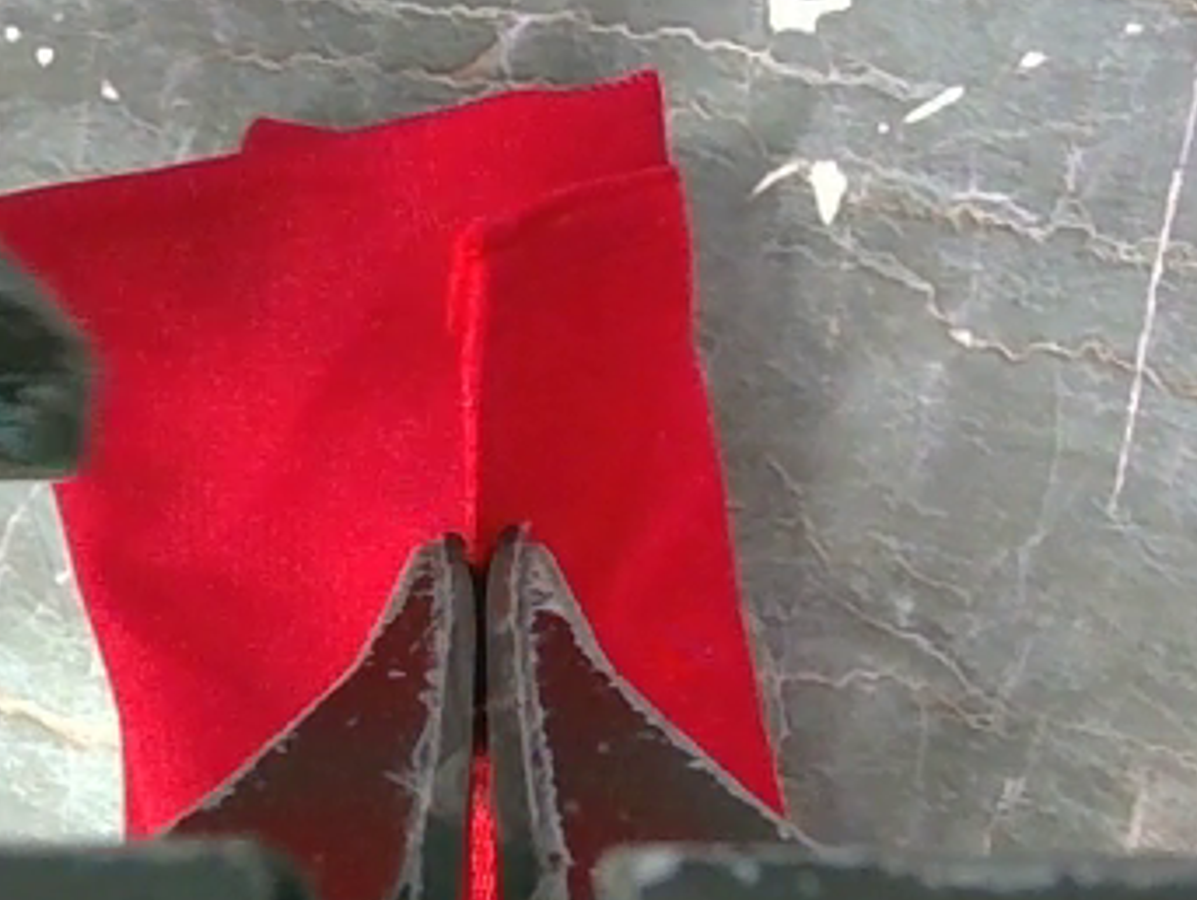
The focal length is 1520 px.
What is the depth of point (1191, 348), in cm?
18.8
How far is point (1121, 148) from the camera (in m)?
0.191
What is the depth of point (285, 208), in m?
0.201
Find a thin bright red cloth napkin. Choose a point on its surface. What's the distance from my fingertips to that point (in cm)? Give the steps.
Where the fingertips would meet: at (487, 575), depth: about 15.0 cm
Thin bright red cloth napkin: at (383, 309), depth: about 19.6 cm
Forward = object depth - fingertip depth = 19.6 - 15.0 = 4.6 cm
Right of the fingertips: about -1.4 cm
Down from the fingertips: about -2.9 cm
Total distance = sqrt(forward^2 + right^2 + down^2) = sqrt(4.6^2 + (-1.4)^2 + (-2.9)^2) = 5.6 cm
